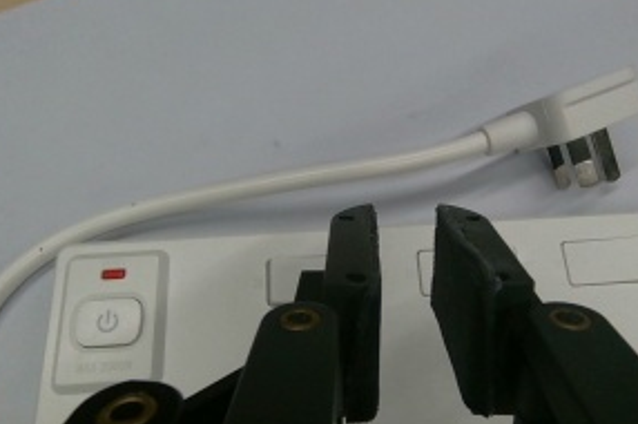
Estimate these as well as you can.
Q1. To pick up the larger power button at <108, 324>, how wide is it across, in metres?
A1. 0.012

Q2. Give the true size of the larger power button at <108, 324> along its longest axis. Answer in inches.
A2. 0.7

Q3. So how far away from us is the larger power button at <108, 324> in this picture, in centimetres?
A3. 13.3

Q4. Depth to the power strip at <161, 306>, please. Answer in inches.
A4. 5.4

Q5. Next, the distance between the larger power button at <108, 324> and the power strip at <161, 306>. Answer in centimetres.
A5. 1.5

